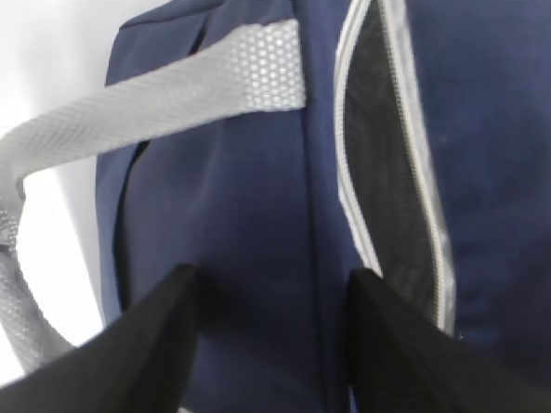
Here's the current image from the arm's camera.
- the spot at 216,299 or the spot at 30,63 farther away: The spot at 30,63.
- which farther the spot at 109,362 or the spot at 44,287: The spot at 44,287.
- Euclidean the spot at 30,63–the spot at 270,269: 26.8cm.
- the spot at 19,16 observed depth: 28.9cm.
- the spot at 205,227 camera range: 11.2cm.
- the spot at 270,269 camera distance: 10.4cm.
